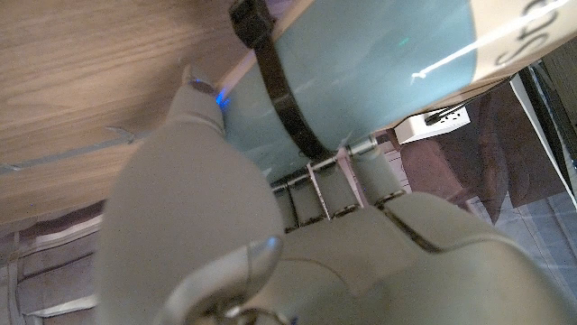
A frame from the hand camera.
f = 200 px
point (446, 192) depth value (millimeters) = 507
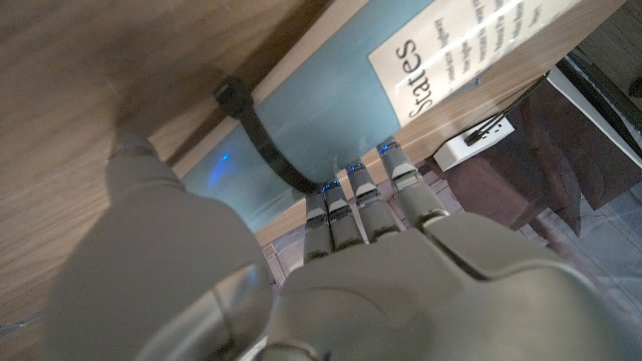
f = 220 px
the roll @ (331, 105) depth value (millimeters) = 94
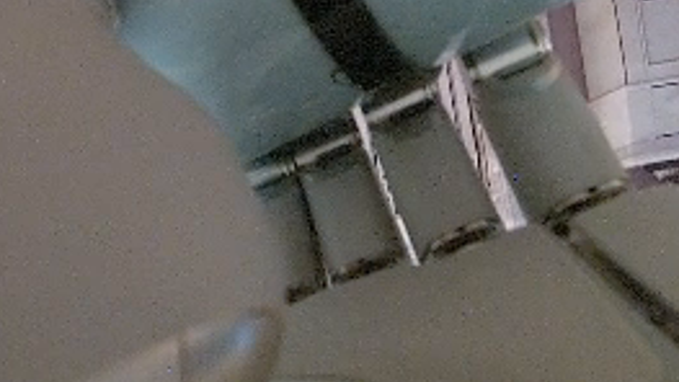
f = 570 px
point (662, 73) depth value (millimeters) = 504
